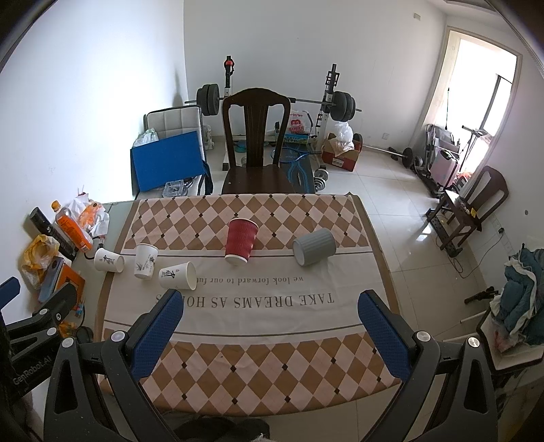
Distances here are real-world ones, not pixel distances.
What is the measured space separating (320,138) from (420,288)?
1.865 meters

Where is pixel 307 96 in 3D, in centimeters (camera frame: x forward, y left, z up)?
(201.8, -42.9, 154.6)

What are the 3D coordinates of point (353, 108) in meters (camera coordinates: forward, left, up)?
(1.670, -0.806, 1.188)

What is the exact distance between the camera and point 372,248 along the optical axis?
2.149 ft

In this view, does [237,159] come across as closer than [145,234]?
No

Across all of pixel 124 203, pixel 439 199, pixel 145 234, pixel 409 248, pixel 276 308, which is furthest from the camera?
pixel 439 199

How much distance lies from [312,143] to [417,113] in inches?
66.18

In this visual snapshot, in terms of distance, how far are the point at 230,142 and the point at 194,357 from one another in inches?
48.85

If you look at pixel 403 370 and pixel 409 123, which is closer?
pixel 403 370

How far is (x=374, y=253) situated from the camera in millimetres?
643

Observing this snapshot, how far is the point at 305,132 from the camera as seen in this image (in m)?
1.958

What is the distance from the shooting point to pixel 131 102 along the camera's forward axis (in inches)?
35.20

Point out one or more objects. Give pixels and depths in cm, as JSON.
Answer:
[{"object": "grey ribbed cup", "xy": [313, 251], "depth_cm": 55.3}, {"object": "red ribbed cup", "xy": [240, 240], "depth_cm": 55.9}, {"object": "white paper cup", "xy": [177, 275], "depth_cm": 48.8}]

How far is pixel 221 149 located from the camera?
2.299m

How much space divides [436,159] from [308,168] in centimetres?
190.6

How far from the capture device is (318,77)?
1.817 meters

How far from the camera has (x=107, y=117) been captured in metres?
0.706

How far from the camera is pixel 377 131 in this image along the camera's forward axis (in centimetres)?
235.1
